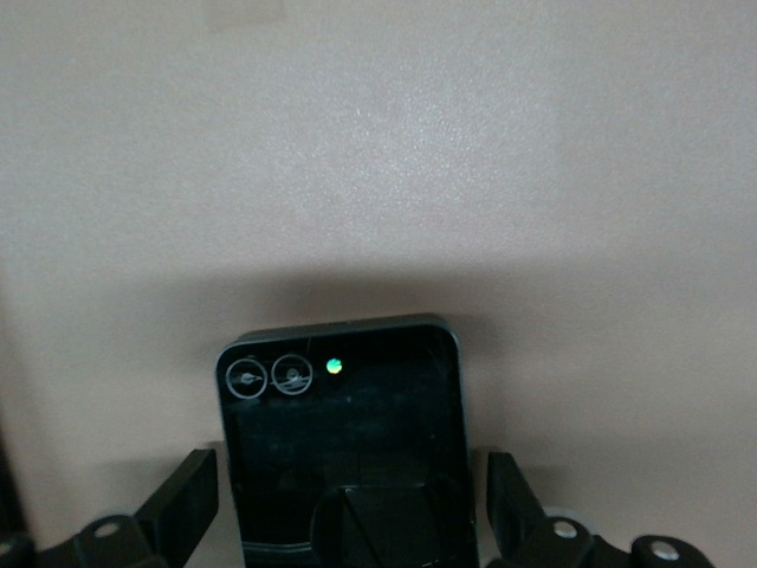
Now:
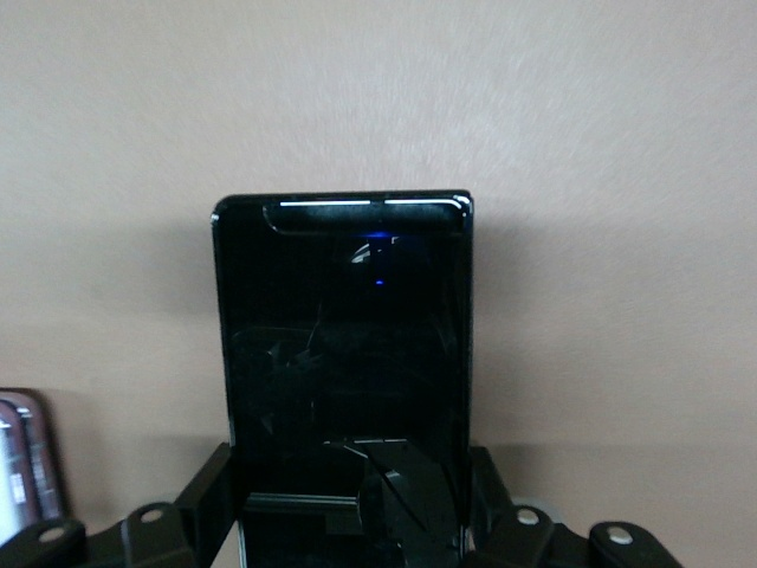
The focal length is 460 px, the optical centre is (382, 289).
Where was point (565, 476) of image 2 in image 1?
[97, 449]
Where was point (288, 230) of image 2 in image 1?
moved
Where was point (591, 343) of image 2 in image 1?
[83, 309]
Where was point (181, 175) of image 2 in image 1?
out of view
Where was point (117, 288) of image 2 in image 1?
out of view
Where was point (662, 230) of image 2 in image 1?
[117, 190]
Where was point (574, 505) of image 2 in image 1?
[114, 480]
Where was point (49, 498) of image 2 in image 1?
out of view
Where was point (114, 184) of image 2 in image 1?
out of view
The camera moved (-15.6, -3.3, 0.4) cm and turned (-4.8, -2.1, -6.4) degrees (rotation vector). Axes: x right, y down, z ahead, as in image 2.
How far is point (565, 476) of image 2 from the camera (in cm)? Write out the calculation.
Match in image 1: (97, 449)
Lens distortion: small
With the camera's turn undone = (97, 449) rotated by (4.8, 2.1, 6.4) degrees = (113, 374)
Disparity in x = 113 - 565 = -452 px
Pixels from centre = 113 - 382 = -269 px
Depth = (focal length * move right - pixels from centre * move ahead) / disparity = (460 * (-15.6) - (-269) * 0.4) / (-452) = (-7176 - (-107.6)) / (-452) = -7068.4 / (-452) = 15.6 cm
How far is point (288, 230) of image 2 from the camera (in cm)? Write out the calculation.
Match in image 1: it moved, so can't triangulate
Depth: about 12.1 cm
